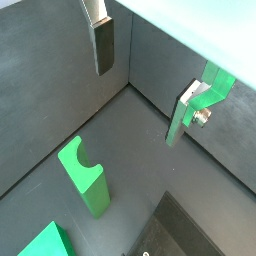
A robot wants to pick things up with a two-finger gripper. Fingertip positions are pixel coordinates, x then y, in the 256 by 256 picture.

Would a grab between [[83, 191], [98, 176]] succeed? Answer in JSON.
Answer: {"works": false, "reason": "too_narrow"}

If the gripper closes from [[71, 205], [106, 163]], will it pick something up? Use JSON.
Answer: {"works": true}

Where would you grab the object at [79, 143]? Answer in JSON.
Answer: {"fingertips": [[67, 184], [93, 157]]}

